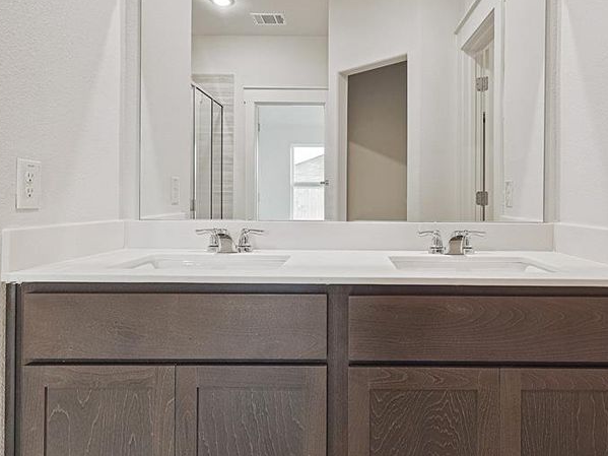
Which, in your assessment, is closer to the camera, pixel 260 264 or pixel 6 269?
pixel 6 269

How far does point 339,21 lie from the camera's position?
6.72 feet

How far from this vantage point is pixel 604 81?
1.66m

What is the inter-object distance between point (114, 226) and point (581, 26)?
5.27ft

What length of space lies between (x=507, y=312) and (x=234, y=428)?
69 centimetres

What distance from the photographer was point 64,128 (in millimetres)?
1703

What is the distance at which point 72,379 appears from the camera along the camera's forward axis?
1.47 metres

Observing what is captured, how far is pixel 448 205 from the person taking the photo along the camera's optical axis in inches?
80.7

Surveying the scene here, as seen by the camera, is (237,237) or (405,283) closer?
(405,283)

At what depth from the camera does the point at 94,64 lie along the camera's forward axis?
1869mm

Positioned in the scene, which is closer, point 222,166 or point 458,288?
point 458,288

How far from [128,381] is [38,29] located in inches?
35.2

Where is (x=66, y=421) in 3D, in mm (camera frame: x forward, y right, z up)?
(1468, -545, -445)

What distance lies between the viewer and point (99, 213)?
1941mm

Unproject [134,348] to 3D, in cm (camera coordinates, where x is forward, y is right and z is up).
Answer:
(146, -39, -28)

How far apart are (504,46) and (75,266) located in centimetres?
150

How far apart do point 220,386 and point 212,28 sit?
48.1 inches

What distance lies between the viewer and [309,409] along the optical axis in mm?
1439

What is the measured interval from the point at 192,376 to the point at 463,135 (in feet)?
3.91

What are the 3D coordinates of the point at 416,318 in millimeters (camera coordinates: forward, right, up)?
(1423, 265, -211)

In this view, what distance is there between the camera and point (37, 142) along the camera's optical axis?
157 cm
